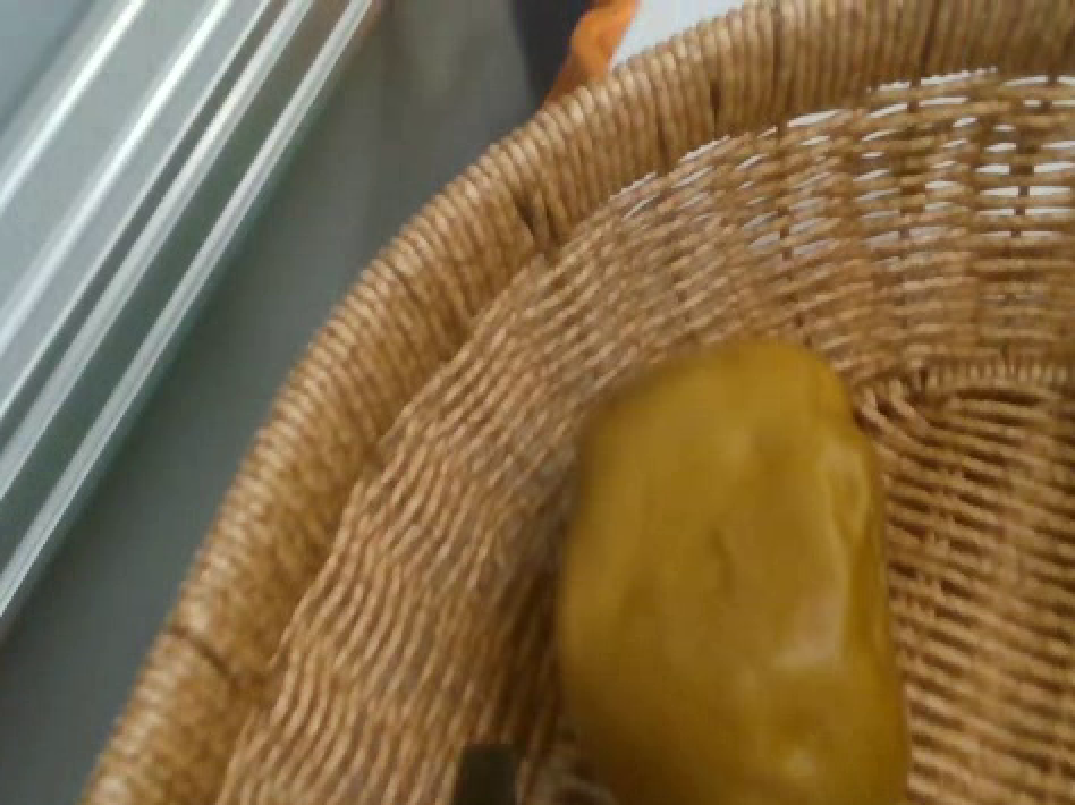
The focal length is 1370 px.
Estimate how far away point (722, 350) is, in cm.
24.0
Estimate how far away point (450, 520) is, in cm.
25.7
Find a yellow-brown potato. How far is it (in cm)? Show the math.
Position in the image: (735, 599)
Endpoints: (557, 628), (887, 593)
Apparent size = √((887 − 557)² + (628 − 593)²) = 332 px
True size ≈ 5.3 cm
Distance = focal length × true size ÷ apparent size = 1370 × 5.3 ÷ 332 = 21.9 cm
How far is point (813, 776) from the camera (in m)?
0.210
